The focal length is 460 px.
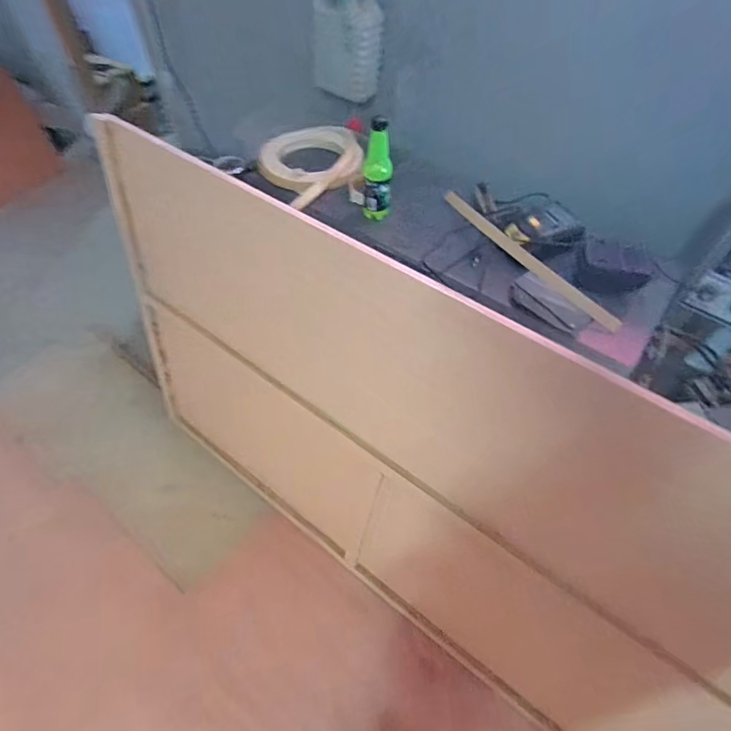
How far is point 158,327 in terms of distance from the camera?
1370mm

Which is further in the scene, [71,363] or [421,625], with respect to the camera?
[71,363]

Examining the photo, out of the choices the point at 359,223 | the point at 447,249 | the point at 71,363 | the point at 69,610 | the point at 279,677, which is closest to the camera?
the point at 447,249

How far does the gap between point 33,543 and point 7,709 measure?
453mm

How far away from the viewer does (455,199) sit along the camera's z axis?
0.989 meters

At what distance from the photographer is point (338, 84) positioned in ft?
4.346

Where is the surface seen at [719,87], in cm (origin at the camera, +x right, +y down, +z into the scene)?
(71.1, -55.7, 91.4)

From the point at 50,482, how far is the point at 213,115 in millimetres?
1397

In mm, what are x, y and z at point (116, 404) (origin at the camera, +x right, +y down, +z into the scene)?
(-911, 143, 1665)

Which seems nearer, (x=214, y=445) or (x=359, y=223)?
(x=359, y=223)

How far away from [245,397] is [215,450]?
0.885 feet

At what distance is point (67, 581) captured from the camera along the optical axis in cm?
146.0

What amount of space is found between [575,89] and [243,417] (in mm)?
1284

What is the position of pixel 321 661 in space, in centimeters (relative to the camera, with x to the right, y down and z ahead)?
(-12.2, 82.7, 127.2)

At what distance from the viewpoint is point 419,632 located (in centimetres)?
129.2

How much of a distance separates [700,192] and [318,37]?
41.12 inches

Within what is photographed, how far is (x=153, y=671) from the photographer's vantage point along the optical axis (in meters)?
1.344

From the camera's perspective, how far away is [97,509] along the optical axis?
1557 mm

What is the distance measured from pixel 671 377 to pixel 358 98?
1.124 m

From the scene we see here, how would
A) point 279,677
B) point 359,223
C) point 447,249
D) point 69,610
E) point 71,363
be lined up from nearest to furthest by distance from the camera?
point 447,249, point 359,223, point 279,677, point 69,610, point 71,363

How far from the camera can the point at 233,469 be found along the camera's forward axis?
5.137 ft

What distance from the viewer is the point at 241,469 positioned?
1.546 meters

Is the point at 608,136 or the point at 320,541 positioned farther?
the point at 320,541
